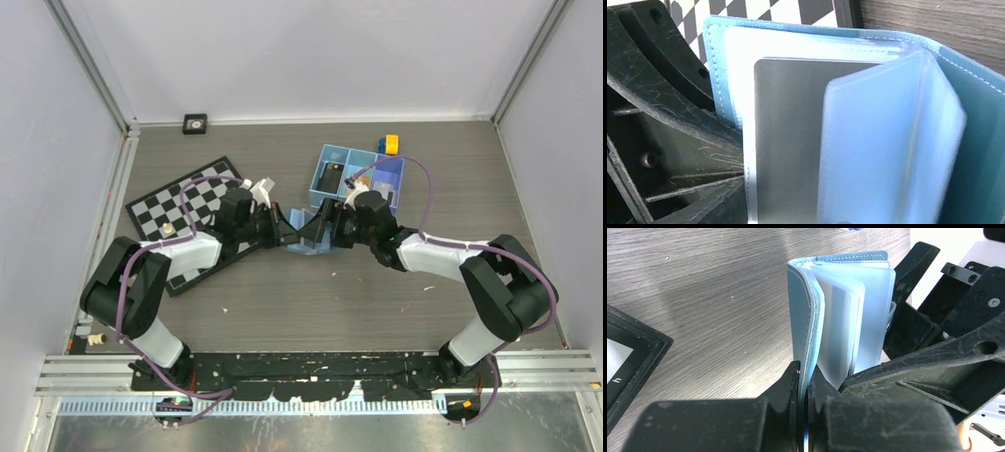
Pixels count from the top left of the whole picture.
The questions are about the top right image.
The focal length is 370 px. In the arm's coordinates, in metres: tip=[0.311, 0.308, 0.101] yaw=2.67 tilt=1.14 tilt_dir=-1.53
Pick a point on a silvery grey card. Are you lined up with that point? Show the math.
Silvery grey card: pixel (783, 158)
Where the gripper would land if it went straight down: (958, 184)
Gap right in the image ~ -0.005 m
Gap up in the image ~ 0.013 m
Image right, in the arm's axes = (cos(yaw), sin(yaw)) = (cos(2.67), sin(2.67)) = (-0.891, 0.454)
Image up, in the arm's axes = (-sin(yaw), cos(yaw)) = (-0.454, -0.891)
Move = gap right * image right + gap up * image up = -0.005 * (-0.891, 0.454) + 0.013 * (-0.454, -0.891) = (-0.001, -0.014) m
Target = tip + move = (0.311, 0.308) + (-0.001, -0.014) = (0.310, 0.294) m
Distance to move = sqrt((-0.001)**2 + (-0.014)**2) = 0.014 m
Lined up (within 0.02 m)? 0.014 < 0.02, so yes
